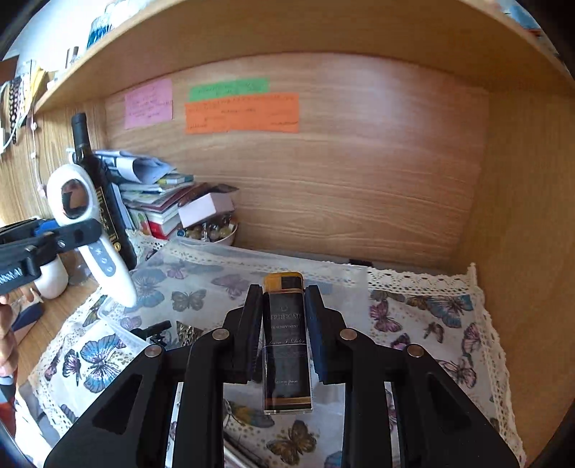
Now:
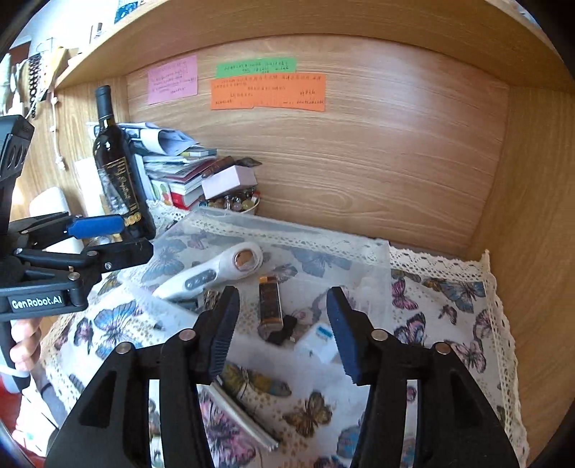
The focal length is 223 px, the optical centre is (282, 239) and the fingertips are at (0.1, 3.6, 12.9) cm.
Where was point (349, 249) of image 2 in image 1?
[329, 273]
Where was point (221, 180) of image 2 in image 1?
[198, 207]
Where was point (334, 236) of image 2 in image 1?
[312, 262]
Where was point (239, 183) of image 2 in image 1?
[215, 211]
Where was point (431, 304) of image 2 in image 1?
[416, 324]
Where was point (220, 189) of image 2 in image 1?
[197, 217]
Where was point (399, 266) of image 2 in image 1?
[381, 286]
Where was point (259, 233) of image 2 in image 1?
[237, 261]
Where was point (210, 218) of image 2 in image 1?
[188, 248]
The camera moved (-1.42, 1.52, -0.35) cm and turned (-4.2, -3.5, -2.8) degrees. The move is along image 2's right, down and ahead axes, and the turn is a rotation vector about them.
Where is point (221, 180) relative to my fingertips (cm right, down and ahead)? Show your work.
Same point in image 1: (198, 207)
Lens distortion: small
With the camera's turn undone = (198, 207) rotated by (4.2, 3.5, 2.8) degrees = (214, 187)
Shift in x = 214 - 221 = -7 px, too small to triangulate
Depth ≈ 34.0 cm
Right of the camera ≈ -9.7 cm
Down from the camera ≈ -9.4 cm
Offset = (right, down, depth) - fingertips = (-9.7, -9.4, 34.0) - (0.1, 3.6, 12.9) = (-9.8, -13.0, 21.1) cm
Is that point where the fingertips would close? no
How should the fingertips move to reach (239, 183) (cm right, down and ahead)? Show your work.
Same point in image 1: (215, 211)
Lens distortion: small
With the camera's turn undone = (215, 211) rotated by (4.2, 3.5, 2.8) degrees = (231, 192)
Shift in y = 192 - 183 = 9 px, too small to triangulate
Depth ≈ 33.3 cm
Right of the camera ≈ -6.7 cm
Down from the camera ≈ -8.6 cm
Offset = (right, down, depth) - fingertips = (-6.7, -8.6, 33.3) - (0.1, 3.6, 12.9) = (-6.8, -12.2, 20.4) cm
Is that point where the fingertips would close? no
